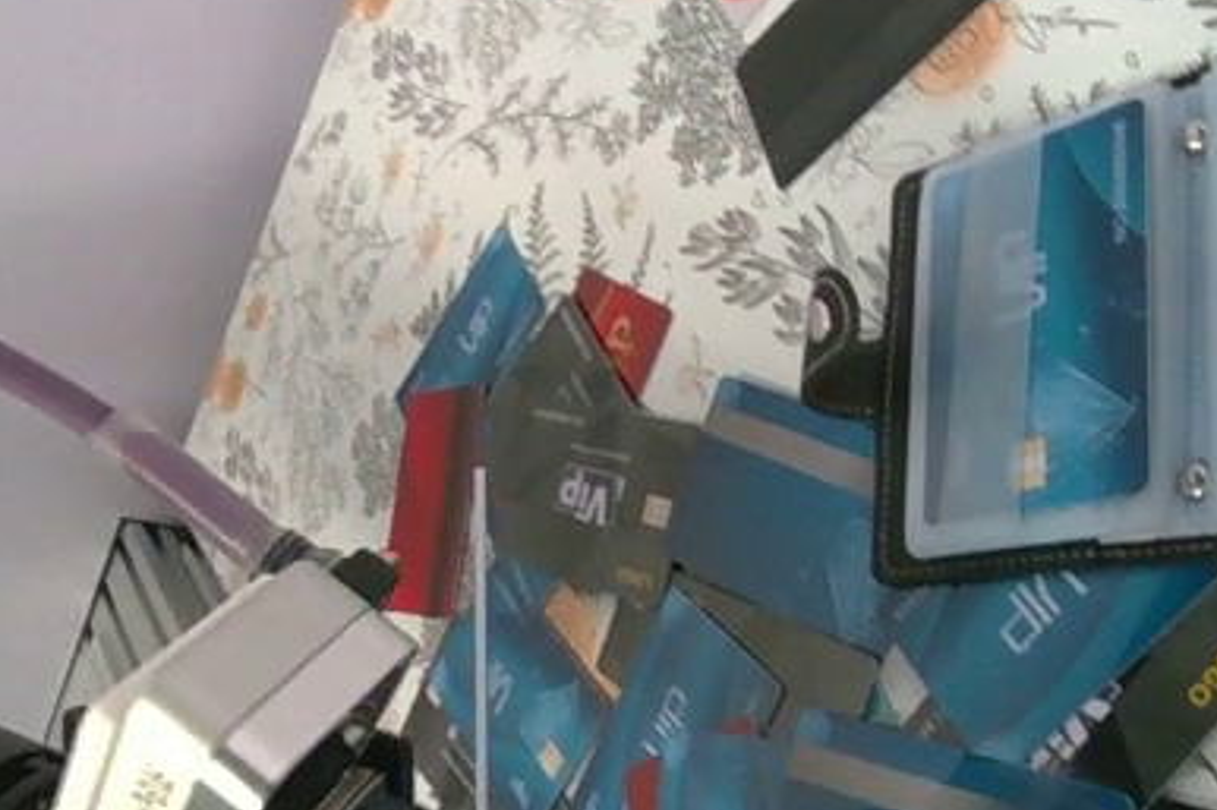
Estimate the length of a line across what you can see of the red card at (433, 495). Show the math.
Real span ≈ 8.3 cm
Edge pixels: (420, 612), (446, 393)
Apparent span = √((446 - 420)² + (612 - 393)²) = 221 px
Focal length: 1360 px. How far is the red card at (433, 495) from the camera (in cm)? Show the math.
Distance from the camera = focal length · real span / apparent span = 1360 · 8.3 / 221 = 51.1 cm
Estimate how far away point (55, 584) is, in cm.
78.0
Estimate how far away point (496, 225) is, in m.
0.504
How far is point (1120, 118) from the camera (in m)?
0.282
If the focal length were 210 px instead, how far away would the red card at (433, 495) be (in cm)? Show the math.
Distance from the camera = focal length · real span / apparent span = 210 · 8.3 / 221 = 7.9 cm
